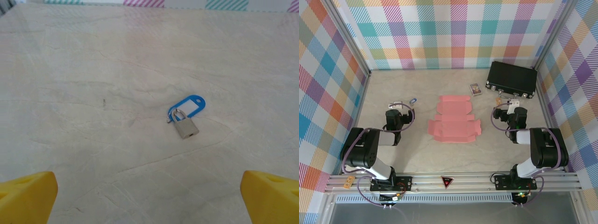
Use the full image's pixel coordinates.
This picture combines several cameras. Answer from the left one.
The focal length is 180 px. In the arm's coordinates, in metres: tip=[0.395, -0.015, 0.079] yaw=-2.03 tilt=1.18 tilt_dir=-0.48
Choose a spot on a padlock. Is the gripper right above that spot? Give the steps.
Padlock: at (185, 127)
Going straight down, the gripper lands at: (144, 211)
Offset right in the picture ~ 0.040 m
Offset up in the picture ~ 0.073 m
Picture right, in the arm's axes = (cos(yaw), sin(yaw)) = (cos(-2.03), sin(-2.03)) = (-0.443, -0.896)
Picture up, in the arm's axes = (-sin(yaw), cos(yaw)) = (0.896, -0.443)
Move = offset right * picture right + offset up * picture up = 0.040 * (-0.443, -0.896) + 0.073 * (0.896, -0.443) = (0.048, -0.068) m
Goal = tip + move = (0.395, -0.015) + (0.048, -0.068) = (0.443, -0.083) m
Distance to move = sqrt(0.048**2 + (-0.068)**2) = 0.083 m
Lined up (within 0.02 m)? 0.083 >= 0.02, so no
